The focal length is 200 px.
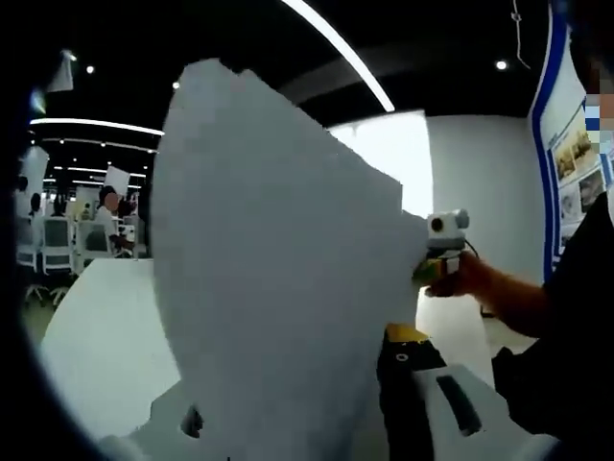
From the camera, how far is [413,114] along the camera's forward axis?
2.327m

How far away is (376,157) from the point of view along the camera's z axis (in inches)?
105.15

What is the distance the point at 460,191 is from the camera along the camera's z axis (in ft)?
6.323

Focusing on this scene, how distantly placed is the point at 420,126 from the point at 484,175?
1091 mm

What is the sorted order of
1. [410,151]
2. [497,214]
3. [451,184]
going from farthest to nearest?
[410,151] > [451,184] > [497,214]

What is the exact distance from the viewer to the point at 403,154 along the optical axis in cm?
242.8

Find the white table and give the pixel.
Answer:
(96, 327)

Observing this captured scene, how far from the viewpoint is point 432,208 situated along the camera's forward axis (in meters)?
2.183

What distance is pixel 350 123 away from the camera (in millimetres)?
2933

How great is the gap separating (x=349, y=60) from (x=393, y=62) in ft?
2.357

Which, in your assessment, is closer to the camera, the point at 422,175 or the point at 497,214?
the point at 497,214

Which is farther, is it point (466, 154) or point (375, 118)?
point (375, 118)

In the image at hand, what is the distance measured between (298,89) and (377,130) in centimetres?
128.7

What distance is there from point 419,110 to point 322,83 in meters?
1.392

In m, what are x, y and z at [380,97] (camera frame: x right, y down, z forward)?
(0.668, -1.567, 1.943)

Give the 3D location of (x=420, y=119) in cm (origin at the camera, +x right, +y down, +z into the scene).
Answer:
(134.0, -153.4, 225.8)

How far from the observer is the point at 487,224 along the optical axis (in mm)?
1714

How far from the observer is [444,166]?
2.053m
